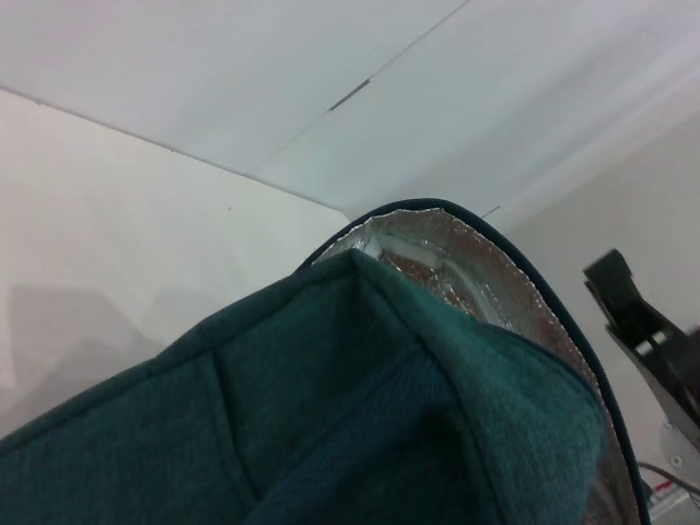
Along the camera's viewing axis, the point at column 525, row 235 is 153.4 centimetres out.
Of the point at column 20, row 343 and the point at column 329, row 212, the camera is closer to the point at column 20, row 343.
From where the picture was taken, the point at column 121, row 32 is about 39.5 centimetres away.
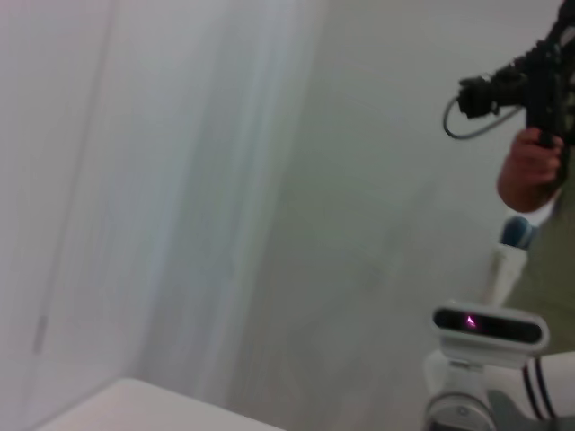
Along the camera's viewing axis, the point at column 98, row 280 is 70.8 centimetres out.
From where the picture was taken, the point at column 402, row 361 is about 166.8 centimetres away.
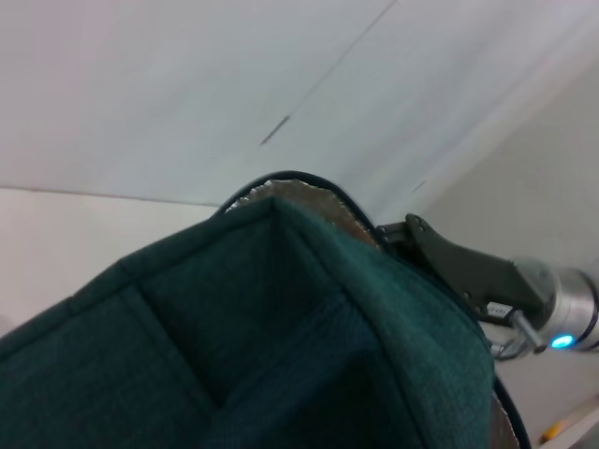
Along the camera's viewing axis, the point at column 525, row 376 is 157.1 centimetres out.
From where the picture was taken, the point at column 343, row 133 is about 76.6 centimetres away.
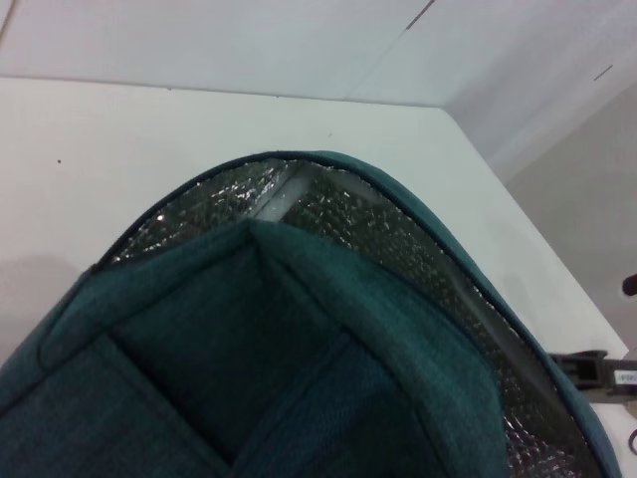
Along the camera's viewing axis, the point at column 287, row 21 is 50.7 centimetres out.
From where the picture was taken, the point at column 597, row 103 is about 136.6 centimetres away.
